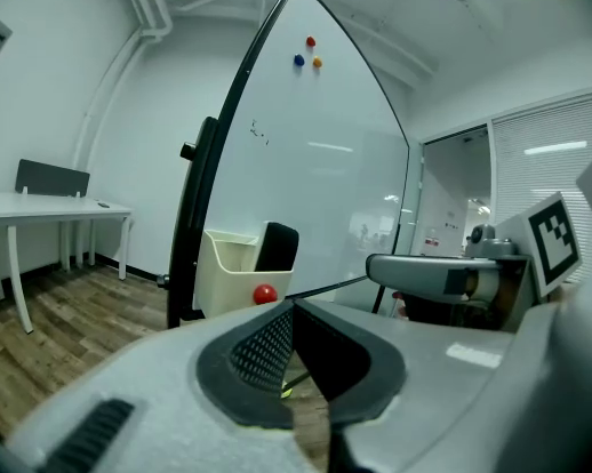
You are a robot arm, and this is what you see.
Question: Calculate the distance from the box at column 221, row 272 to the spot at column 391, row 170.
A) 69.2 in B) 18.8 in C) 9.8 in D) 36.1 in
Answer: D)

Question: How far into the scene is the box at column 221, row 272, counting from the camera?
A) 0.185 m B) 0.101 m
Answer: A)

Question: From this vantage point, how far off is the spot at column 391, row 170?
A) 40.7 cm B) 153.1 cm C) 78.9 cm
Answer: C)

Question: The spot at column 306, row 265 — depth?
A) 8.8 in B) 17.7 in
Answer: B)

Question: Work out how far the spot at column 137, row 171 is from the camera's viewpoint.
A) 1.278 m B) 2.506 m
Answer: A)

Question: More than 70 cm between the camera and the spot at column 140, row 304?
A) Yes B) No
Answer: A)

